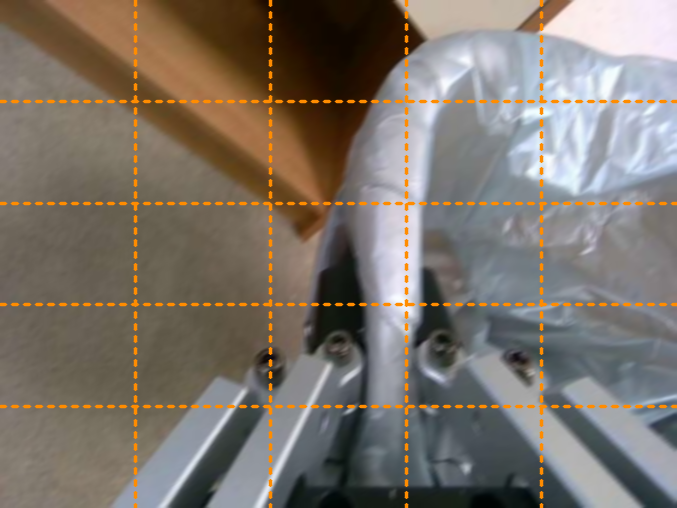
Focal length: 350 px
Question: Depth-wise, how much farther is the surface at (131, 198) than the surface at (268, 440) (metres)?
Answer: The range offset of the surface at (131, 198) beyond the surface at (268, 440) is 0.298 metres.

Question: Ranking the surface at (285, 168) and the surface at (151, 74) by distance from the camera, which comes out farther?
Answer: Of the surface at (285, 168) and the surface at (151, 74), the one with the larger depth is the surface at (285, 168).

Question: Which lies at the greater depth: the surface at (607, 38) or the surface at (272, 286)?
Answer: Measured from the camera, the farther of the surface at (607, 38) and the surface at (272, 286) is the surface at (607, 38).

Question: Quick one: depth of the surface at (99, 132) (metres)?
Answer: The range from the camera to the surface at (99, 132) is 0.365 metres.

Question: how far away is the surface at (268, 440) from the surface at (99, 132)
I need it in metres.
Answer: In the real scene, the surface at (99, 132) and the surface at (268, 440) are separated by 0.401 metres, point to point.

